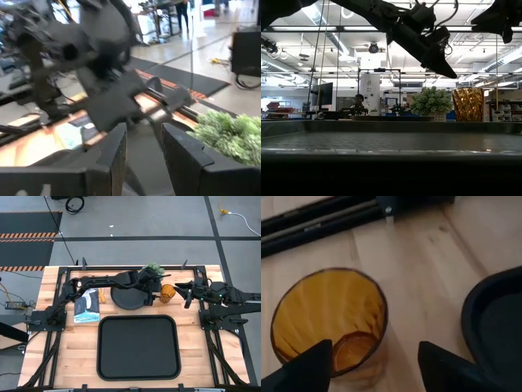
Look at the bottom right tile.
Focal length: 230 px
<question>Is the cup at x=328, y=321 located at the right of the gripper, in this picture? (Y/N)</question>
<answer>N</answer>
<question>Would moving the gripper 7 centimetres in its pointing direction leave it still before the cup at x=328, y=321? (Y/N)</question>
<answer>Y</answer>
